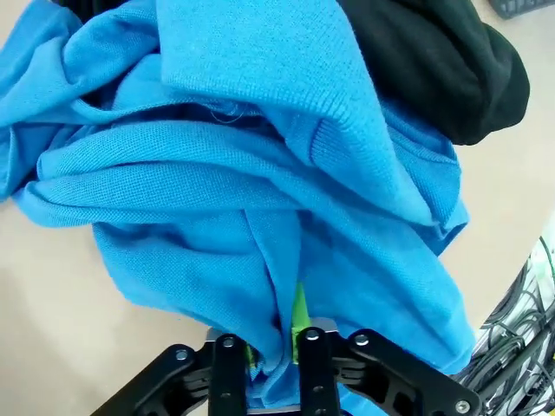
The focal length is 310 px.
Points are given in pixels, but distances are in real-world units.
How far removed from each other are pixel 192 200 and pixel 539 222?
12.16 inches

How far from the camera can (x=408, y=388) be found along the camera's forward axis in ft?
0.251

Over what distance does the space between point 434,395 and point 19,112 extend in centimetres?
18.4

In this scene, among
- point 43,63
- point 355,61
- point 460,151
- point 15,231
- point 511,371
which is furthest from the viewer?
point 511,371

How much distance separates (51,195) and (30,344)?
128mm

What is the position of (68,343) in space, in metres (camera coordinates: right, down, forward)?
(-0.129, 0.083, 0.152)

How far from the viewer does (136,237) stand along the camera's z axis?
111mm

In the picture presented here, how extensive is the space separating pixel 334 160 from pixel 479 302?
0.718ft

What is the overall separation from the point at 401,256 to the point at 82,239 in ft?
0.519

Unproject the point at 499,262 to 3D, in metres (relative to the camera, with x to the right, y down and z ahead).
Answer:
(0.188, 0.044, 0.215)

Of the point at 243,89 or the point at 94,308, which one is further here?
the point at 94,308

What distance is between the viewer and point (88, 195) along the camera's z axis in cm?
9.6

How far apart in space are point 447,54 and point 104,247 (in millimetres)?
140

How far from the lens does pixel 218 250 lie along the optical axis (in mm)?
112

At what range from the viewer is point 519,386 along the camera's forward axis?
1.454ft

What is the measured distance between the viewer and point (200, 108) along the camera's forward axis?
101mm

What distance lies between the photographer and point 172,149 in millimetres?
93

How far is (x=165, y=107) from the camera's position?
10.2 centimetres

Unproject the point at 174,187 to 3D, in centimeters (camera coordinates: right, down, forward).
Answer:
(-3.3, -0.7, 9.8)

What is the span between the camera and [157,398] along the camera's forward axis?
7.8cm

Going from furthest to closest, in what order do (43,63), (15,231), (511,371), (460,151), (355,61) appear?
(511,371)
(460,151)
(15,231)
(43,63)
(355,61)

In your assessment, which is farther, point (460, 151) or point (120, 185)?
point (460, 151)

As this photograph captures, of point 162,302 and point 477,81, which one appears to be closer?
point 477,81
